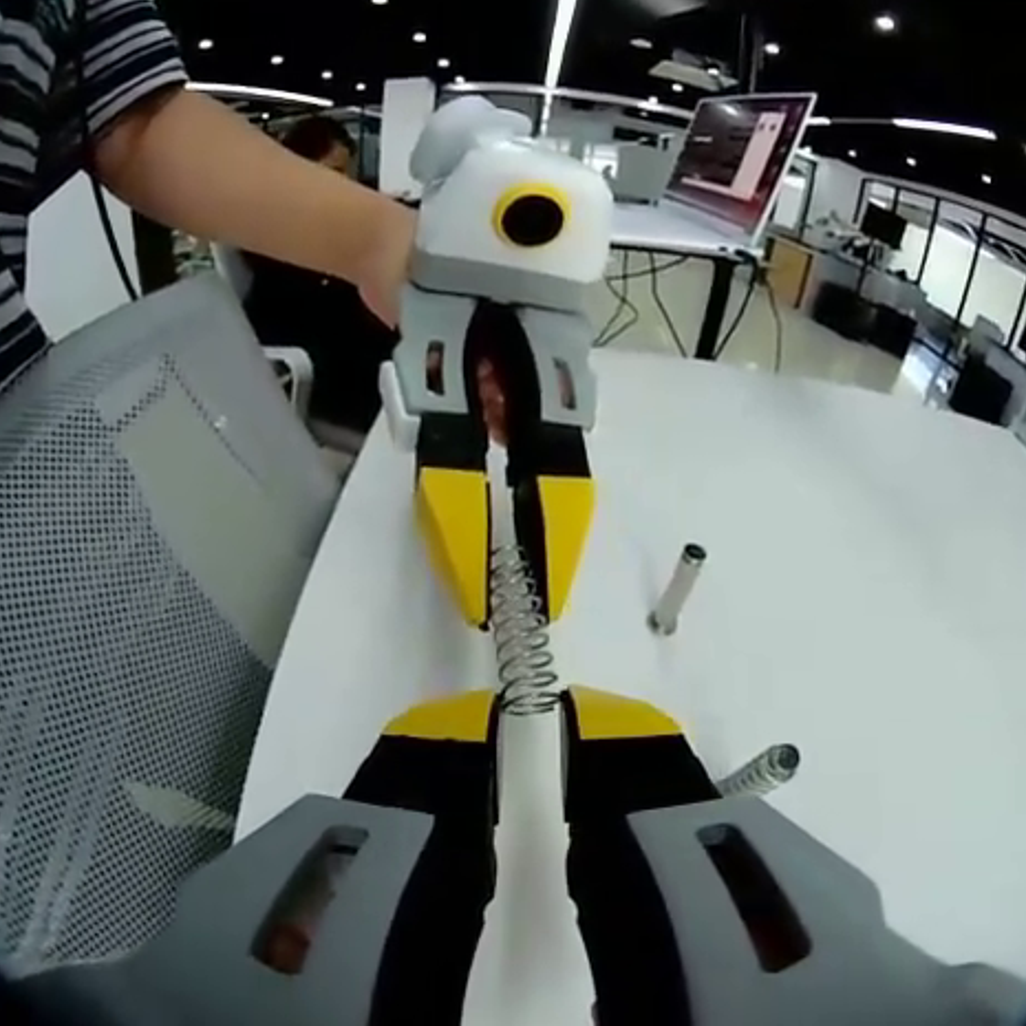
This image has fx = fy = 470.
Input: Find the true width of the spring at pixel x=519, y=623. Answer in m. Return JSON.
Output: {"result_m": 0.015}
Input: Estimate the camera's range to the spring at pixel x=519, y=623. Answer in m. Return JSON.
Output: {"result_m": 0.131}
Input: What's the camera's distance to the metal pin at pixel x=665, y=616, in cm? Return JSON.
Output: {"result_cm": 22.9}
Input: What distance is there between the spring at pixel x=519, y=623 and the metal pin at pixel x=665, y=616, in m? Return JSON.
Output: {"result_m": 0.127}
